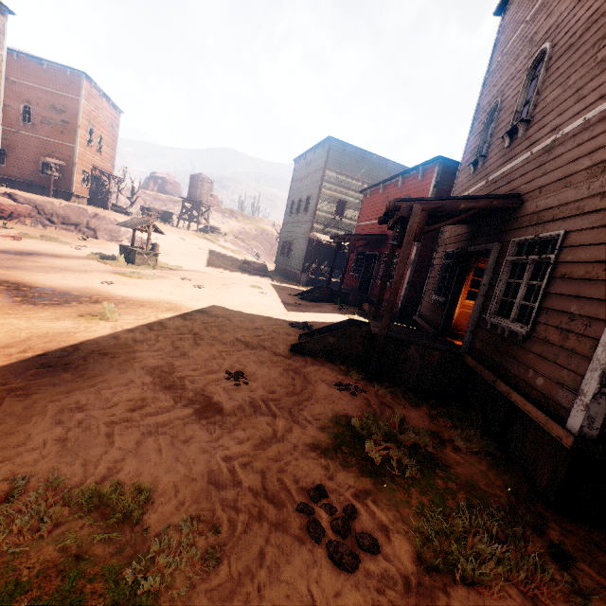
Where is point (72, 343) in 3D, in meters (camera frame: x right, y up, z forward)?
(-3.91, -0.68, 5.13)

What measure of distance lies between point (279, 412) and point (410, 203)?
4613mm

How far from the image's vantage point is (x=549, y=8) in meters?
6.41

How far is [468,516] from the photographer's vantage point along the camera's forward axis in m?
2.84

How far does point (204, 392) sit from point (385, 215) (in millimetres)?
6019

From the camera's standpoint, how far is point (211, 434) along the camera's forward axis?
3.59m

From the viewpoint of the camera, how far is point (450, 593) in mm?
2277

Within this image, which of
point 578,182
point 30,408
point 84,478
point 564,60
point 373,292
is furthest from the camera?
point 373,292

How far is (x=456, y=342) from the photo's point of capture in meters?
7.55

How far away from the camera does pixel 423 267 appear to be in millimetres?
12656

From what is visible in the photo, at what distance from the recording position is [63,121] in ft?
87.7

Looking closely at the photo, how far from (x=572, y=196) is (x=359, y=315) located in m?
9.16

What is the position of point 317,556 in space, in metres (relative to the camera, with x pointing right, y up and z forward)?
(0.12, -2.01, 2.40)

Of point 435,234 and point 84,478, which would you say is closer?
point 84,478

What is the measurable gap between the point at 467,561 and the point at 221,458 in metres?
2.39

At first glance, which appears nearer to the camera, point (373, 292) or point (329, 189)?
point (373, 292)

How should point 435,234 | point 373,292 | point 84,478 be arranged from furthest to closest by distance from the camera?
point 373,292 → point 435,234 → point 84,478

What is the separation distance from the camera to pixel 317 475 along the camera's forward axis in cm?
326

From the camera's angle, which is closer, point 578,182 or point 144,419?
point 144,419

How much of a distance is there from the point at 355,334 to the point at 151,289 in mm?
7512

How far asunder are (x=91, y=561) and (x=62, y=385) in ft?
8.49

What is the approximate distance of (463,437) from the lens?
4.58 metres

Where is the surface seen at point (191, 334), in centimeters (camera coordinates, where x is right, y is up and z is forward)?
(-252, -72, 685)
